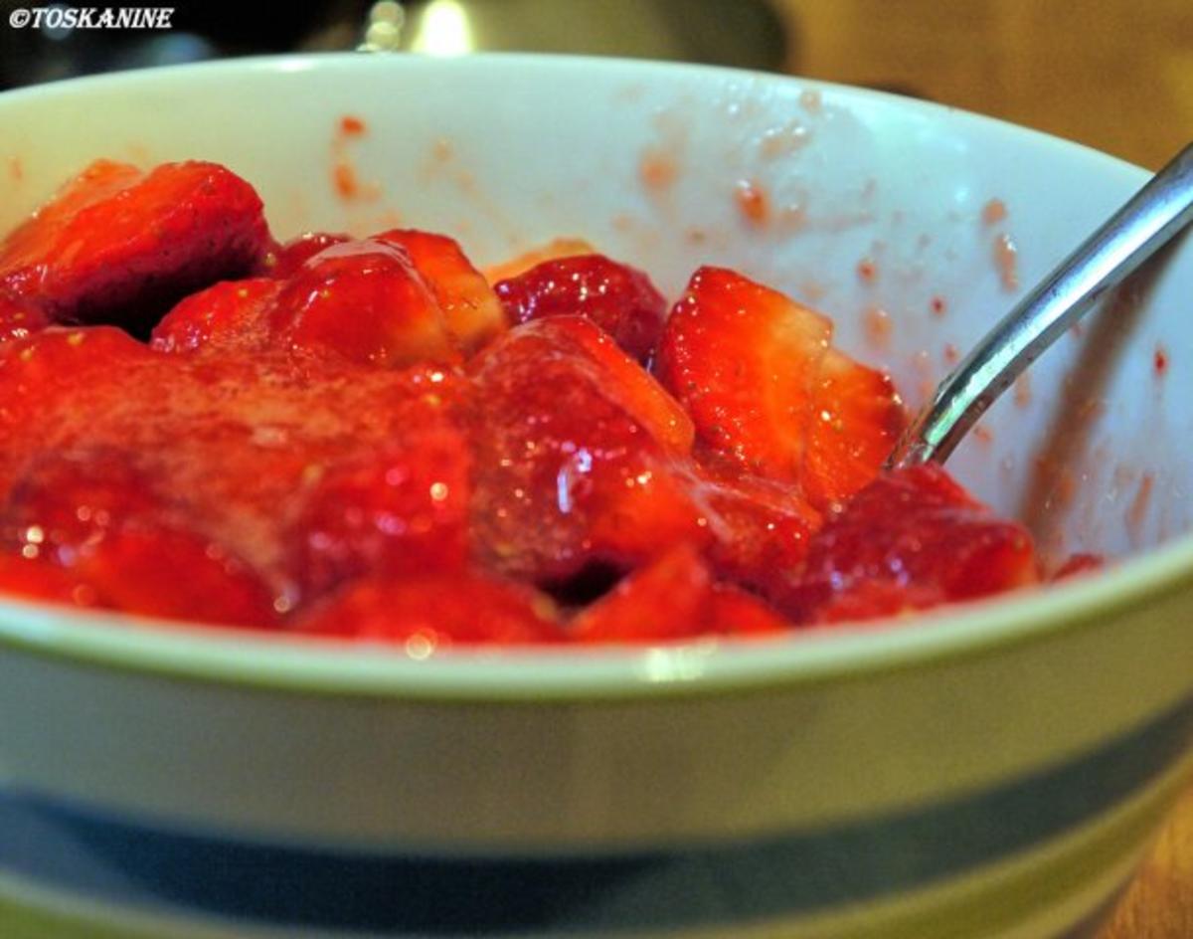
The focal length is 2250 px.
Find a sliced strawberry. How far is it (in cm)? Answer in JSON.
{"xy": [434, 612], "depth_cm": 25.3}
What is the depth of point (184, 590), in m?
0.273
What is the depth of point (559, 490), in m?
0.326
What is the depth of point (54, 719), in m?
0.235
